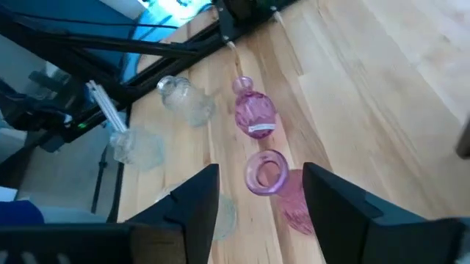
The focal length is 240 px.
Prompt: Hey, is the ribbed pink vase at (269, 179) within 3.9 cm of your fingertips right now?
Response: No

